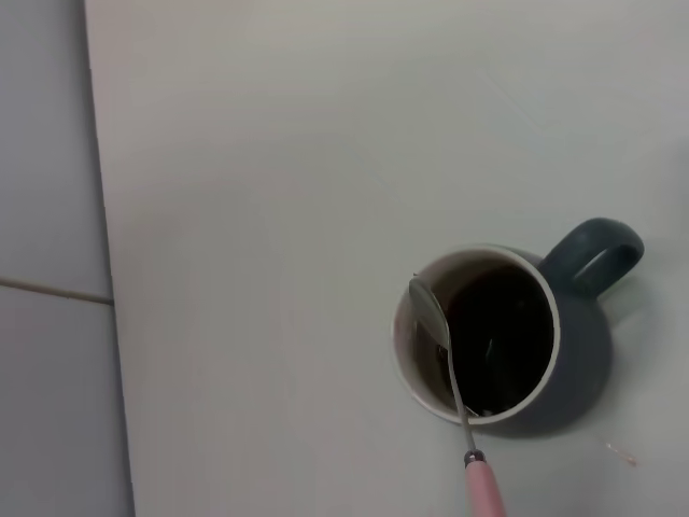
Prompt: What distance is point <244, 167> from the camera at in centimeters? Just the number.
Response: 50.7

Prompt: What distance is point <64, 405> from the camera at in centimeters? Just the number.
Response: 48.9

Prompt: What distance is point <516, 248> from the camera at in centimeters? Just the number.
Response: 37.4

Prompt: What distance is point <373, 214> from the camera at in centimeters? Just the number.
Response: 43.2

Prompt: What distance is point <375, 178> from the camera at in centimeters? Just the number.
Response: 43.7

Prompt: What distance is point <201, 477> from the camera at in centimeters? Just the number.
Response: 47.1

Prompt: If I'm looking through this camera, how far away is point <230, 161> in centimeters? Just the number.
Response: 51.6

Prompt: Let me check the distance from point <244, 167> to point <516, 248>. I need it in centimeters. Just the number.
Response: 22.8

